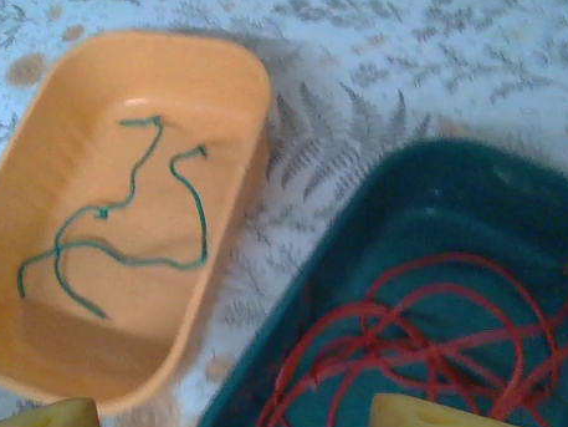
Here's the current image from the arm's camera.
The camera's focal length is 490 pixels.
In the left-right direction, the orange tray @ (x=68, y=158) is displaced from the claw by 11.9 centimeters to the left.
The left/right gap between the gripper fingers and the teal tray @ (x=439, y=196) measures 13.0 centimeters to the right.
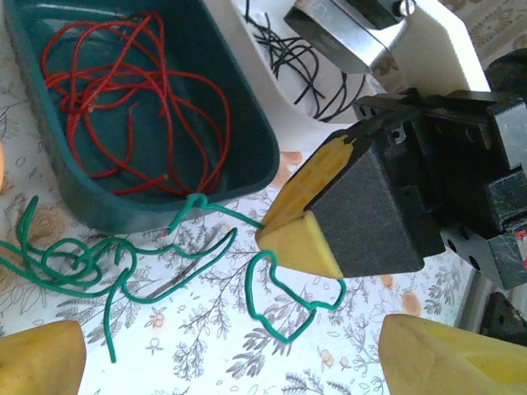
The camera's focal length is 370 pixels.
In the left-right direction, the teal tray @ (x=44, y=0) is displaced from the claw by 15.6 centimeters to the left.
